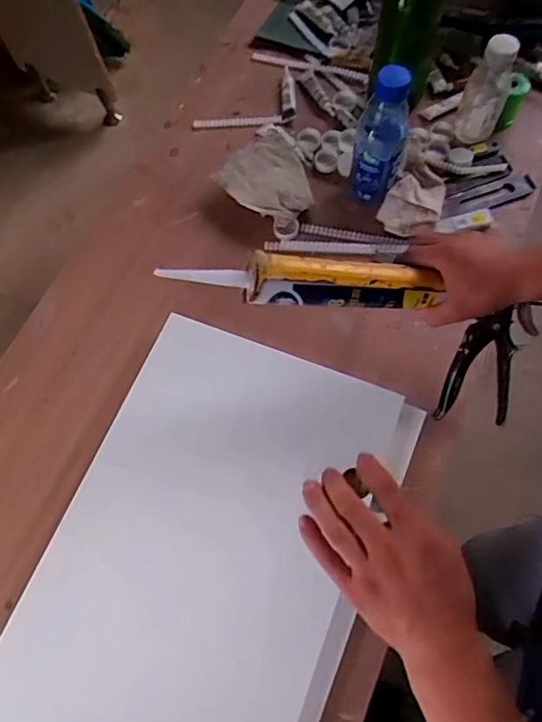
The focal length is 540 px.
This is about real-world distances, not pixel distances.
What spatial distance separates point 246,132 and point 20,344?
509 mm

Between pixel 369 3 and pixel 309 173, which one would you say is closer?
pixel 309 173

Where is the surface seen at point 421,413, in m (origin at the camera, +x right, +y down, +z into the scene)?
(0.183, 0.064, 0.659)

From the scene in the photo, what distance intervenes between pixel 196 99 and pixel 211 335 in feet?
1.695

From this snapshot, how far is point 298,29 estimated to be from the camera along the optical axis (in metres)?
1.167

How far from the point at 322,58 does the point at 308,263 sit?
74.0 centimetres

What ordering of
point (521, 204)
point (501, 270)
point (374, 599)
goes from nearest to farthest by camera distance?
point (374, 599), point (501, 270), point (521, 204)

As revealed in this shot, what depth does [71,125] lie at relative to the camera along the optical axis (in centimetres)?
216.6

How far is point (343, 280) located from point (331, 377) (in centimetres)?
17.3

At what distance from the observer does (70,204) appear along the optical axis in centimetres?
168.3

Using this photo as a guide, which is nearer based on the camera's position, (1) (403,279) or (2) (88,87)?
(1) (403,279)

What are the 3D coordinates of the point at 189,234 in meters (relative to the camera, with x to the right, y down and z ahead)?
(-0.129, -0.200, 0.852)

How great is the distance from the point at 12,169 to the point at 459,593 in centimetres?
203.3

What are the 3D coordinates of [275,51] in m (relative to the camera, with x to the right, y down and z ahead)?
(0.009, -0.614, 1.071)

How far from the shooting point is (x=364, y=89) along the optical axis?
39.26 inches

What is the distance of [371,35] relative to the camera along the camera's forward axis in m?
1.106

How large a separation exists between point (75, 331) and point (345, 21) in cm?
97.0

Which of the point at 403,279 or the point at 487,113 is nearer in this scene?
the point at 403,279

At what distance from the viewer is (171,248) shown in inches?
34.00

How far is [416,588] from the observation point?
36.0cm

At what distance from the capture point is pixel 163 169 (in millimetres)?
868

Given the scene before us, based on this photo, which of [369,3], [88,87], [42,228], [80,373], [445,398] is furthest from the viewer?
[88,87]

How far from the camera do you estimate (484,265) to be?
53.0 cm
